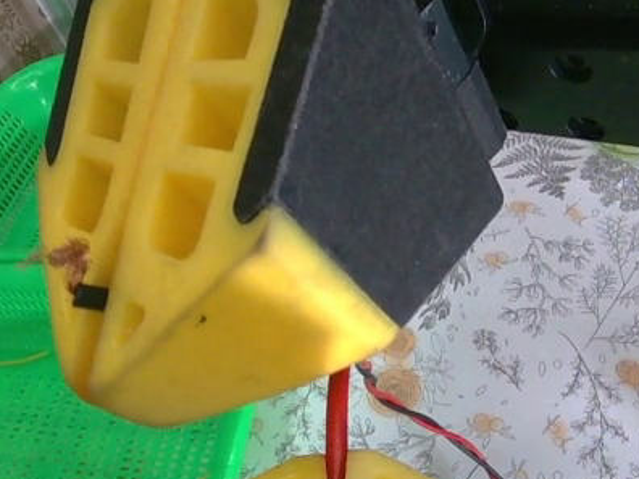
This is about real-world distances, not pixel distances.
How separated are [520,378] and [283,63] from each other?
0.411m

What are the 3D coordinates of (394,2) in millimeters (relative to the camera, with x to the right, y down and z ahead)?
(8, -27, 71)

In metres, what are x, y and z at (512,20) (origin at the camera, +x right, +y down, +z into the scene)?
(0.031, -0.035, 0.100)

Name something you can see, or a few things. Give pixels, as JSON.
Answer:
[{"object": "red cable", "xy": [338, 420]}]

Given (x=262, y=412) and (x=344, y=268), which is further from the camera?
(x=262, y=412)

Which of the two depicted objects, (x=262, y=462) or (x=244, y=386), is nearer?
(x=244, y=386)

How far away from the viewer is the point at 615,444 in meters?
0.392

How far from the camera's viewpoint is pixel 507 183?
1.798ft

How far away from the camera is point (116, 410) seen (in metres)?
0.084

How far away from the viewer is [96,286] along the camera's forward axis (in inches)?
3.35

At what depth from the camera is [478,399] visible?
0.432m

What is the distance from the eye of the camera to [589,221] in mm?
503

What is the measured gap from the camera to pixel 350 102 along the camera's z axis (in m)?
0.070

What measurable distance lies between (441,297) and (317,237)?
1.421 feet

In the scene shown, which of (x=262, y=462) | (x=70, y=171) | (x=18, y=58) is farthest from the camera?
(x=18, y=58)

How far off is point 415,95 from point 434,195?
0.049 ft

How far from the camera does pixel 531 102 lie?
109 millimetres
